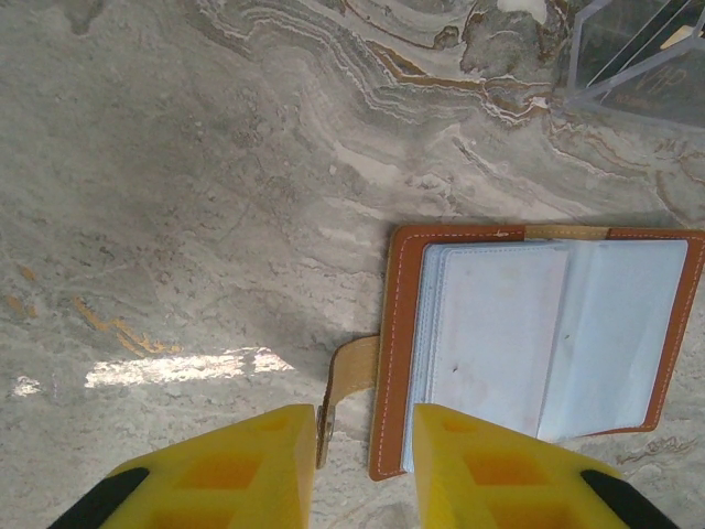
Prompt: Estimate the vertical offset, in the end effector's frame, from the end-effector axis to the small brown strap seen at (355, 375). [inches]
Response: 1.3 in down

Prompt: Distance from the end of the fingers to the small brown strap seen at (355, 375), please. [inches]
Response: 2.5 in

